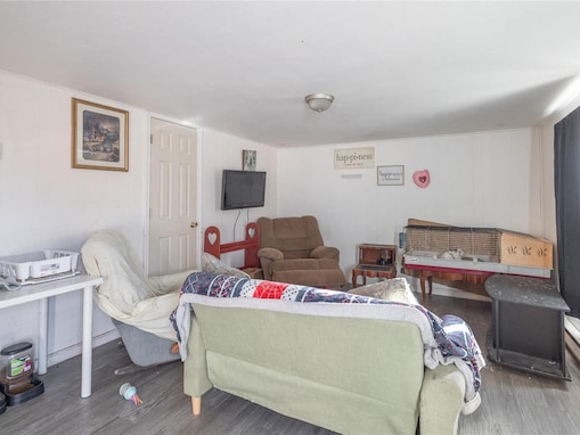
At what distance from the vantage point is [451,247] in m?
3.76

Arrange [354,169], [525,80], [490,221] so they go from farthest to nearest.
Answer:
[354,169]
[490,221]
[525,80]

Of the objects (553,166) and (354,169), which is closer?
(553,166)

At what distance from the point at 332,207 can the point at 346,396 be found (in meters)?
3.68

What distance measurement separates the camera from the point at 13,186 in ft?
7.77

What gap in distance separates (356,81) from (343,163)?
262 cm

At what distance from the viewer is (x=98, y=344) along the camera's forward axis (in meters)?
2.90

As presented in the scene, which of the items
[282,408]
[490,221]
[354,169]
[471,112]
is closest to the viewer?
[282,408]

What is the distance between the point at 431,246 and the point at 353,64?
8.83ft

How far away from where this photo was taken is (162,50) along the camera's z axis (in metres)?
1.91

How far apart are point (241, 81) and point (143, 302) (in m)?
1.73

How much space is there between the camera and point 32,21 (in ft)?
5.33

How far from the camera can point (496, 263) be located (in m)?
3.37

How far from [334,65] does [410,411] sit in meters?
1.99

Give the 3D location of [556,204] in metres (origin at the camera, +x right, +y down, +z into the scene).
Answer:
(2.45, -0.12, 2.76)

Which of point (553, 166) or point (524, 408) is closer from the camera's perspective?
point (524, 408)

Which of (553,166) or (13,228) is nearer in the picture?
(13,228)

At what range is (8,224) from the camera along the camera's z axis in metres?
2.35

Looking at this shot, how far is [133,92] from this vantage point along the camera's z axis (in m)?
2.68

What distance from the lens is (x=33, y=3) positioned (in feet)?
4.87

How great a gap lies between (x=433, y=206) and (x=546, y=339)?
223cm

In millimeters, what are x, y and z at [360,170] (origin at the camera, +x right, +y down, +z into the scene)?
(1104, -731, 4796)

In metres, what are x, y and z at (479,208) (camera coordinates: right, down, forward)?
(2.50, -0.11, 4.01)
